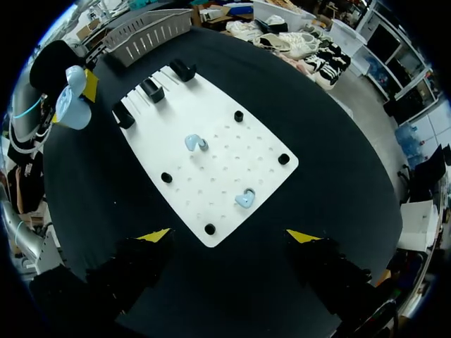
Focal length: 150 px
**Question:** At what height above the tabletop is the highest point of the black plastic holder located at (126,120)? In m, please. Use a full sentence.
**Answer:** Measured up from the tabletop, the highest point of the black plastic holder located at (126,120) is at 0.03 meters.

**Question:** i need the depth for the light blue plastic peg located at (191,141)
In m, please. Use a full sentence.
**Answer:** The camera sees the light blue plastic peg located at (191,141) at a depth of 0.15 meters.

